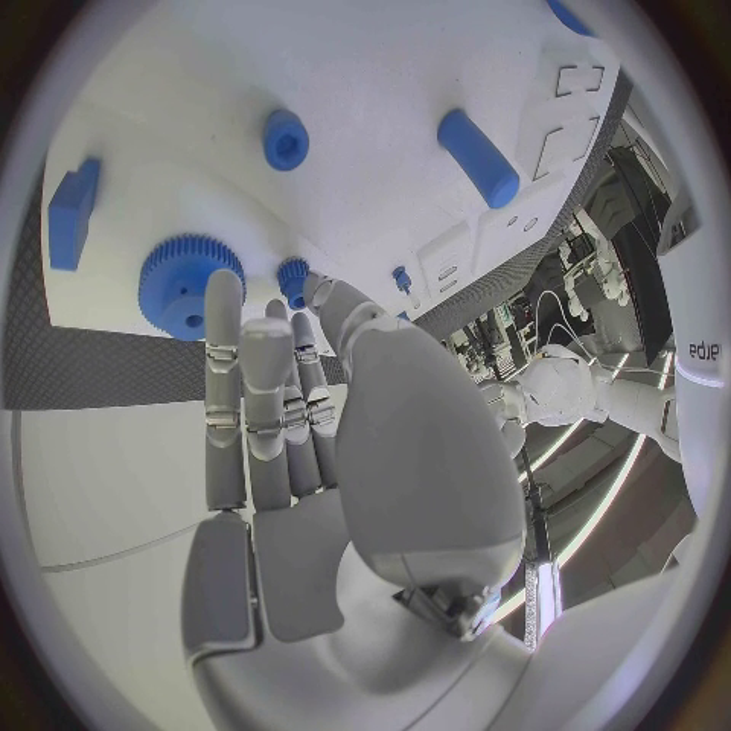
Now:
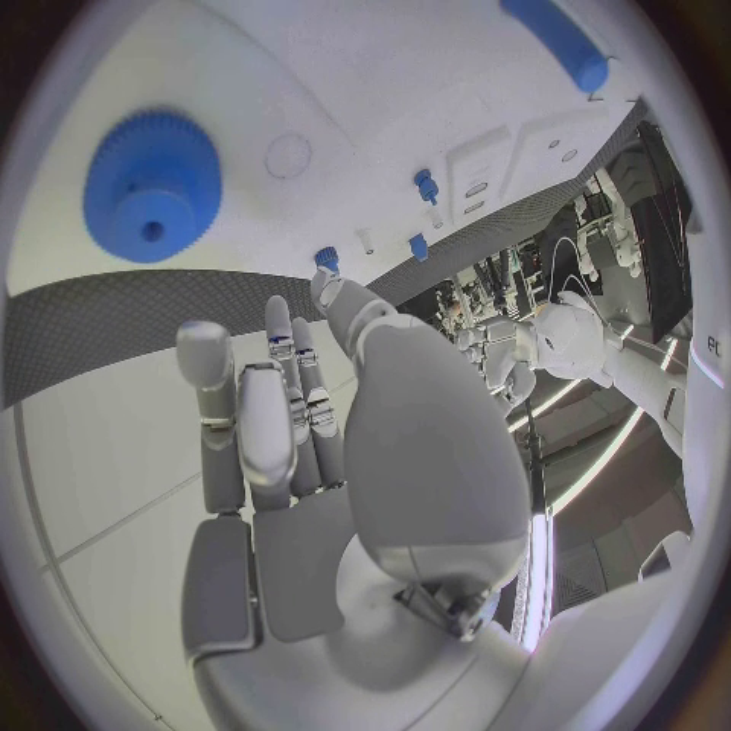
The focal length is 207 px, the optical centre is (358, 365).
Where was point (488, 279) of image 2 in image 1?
[477, 339]
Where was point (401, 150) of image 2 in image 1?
[378, 257]
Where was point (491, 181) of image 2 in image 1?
[460, 264]
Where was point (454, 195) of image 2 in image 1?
[428, 281]
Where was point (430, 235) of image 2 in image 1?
[412, 313]
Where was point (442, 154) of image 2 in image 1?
[413, 253]
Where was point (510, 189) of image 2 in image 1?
[481, 264]
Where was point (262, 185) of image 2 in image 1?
[273, 289]
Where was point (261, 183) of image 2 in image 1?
[272, 288]
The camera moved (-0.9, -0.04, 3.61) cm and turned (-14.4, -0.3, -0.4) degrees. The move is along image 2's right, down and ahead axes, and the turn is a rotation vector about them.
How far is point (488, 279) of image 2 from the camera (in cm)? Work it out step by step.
Match in image 1: (477, 339)
Lens distortion: too large to triangulate
Estimated depth ≈ 67.1 cm
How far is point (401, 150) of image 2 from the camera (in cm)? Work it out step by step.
Match in image 1: (378, 257)
Lens distortion: too large to triangulate
Estimated depth ≈ 10.1 cm
